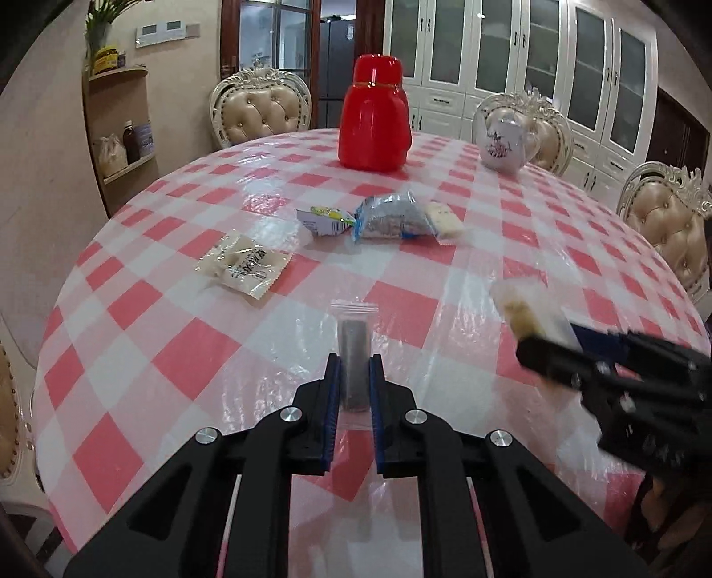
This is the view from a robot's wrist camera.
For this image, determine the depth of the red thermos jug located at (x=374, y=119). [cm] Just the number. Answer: 41.0
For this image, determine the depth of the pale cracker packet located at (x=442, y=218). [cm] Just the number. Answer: 30.0
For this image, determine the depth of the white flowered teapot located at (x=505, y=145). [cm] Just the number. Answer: 52.7
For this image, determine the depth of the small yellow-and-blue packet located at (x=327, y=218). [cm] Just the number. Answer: 26.1
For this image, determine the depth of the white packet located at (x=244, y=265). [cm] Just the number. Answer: 22.4
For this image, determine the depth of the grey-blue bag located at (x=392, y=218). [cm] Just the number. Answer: 27.3
